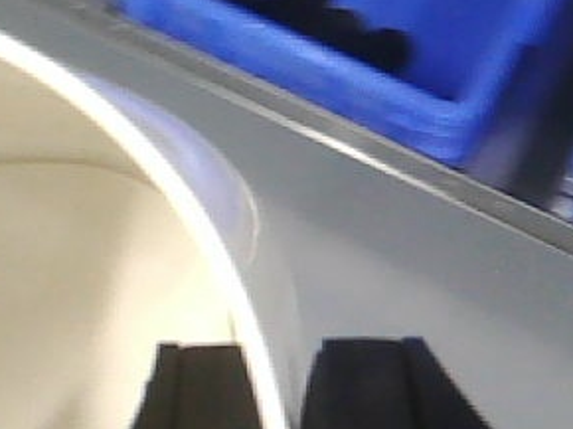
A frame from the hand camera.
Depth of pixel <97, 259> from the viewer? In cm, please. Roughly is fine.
19
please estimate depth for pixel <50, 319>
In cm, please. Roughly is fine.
20
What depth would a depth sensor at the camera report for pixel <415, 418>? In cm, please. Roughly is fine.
10
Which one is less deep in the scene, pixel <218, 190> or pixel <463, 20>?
pixel <218, 190>
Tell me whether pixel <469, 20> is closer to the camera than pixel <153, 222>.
nope
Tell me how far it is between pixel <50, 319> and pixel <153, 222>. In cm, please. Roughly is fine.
3
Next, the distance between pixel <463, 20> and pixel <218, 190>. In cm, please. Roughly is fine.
97
